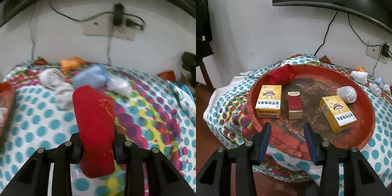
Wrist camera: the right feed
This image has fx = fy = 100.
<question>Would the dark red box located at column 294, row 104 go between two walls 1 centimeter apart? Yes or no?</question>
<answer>no</answer>
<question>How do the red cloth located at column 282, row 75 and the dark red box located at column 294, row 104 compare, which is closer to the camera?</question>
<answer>the dark red box</answer>
